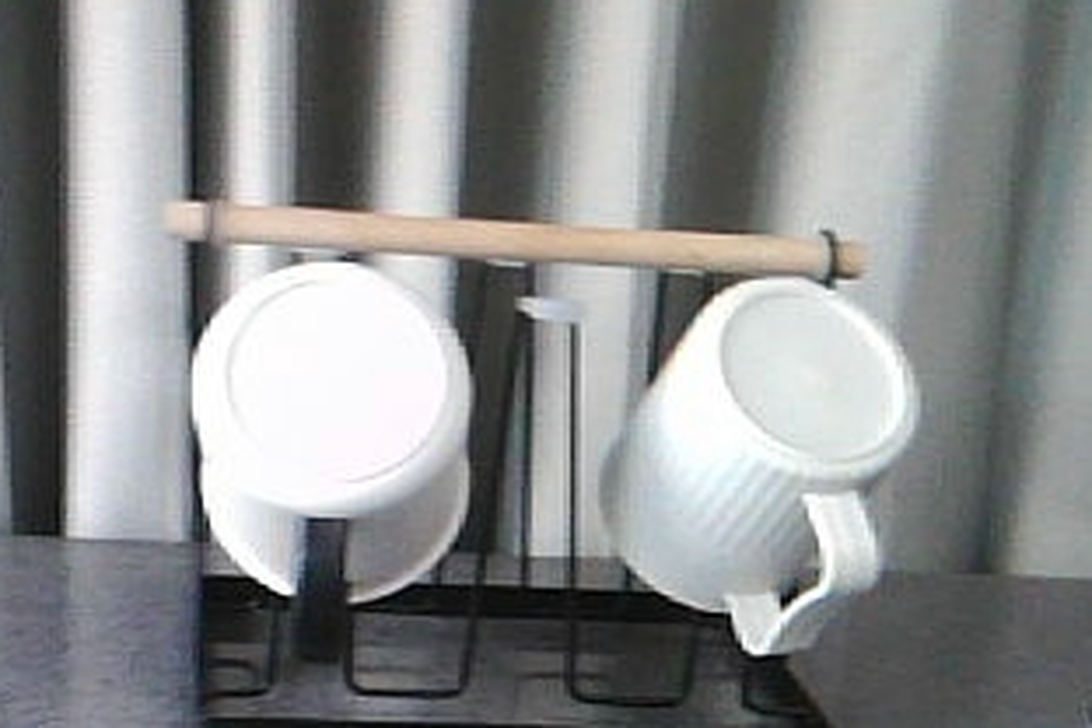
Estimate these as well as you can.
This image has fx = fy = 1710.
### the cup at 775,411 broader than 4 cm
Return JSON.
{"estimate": true}

